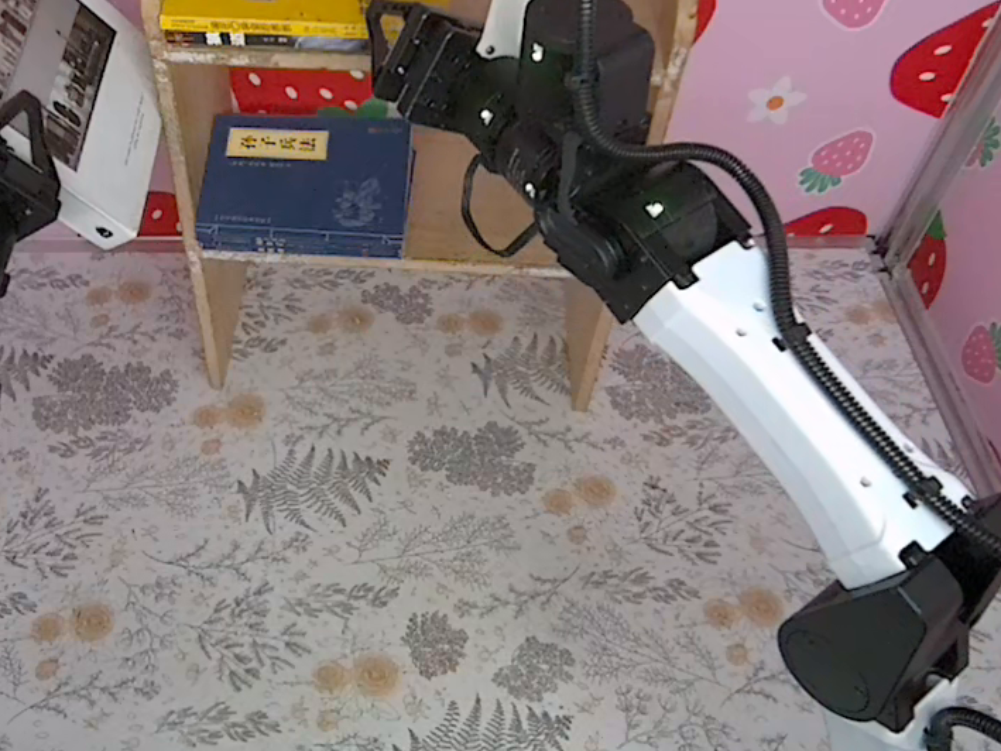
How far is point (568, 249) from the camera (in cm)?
56.0
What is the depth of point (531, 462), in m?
1.051
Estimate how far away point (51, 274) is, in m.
1.220
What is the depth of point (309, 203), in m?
0.917
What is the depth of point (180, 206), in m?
0.903
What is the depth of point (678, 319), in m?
0.540
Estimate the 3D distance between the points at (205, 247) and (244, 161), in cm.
8.7
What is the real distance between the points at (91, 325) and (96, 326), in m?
0.007
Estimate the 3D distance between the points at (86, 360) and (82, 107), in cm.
43.1
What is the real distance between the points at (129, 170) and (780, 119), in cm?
75.2
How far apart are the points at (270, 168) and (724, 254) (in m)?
0.495
